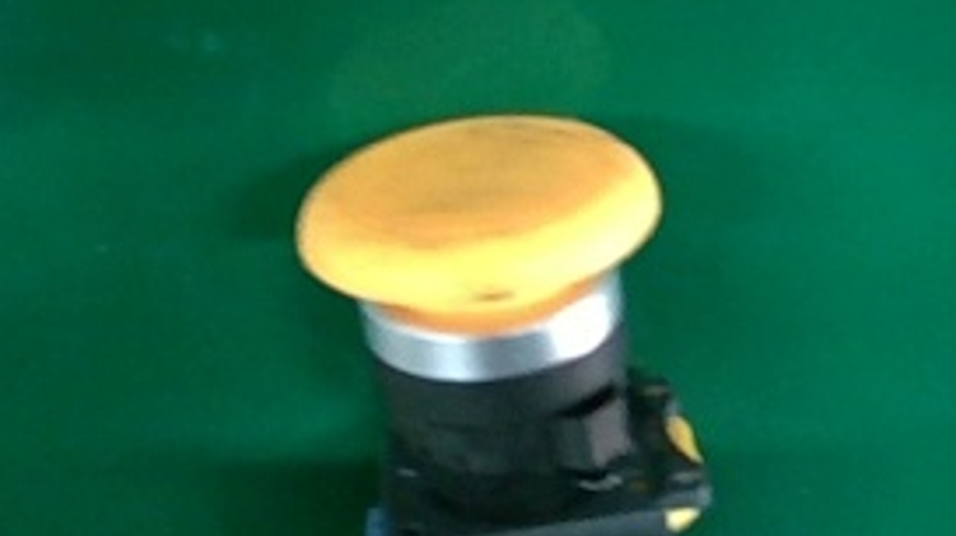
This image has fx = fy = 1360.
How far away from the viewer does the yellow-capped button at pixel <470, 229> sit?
14.9 centimeters
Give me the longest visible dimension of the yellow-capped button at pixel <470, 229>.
4.1 centimeters
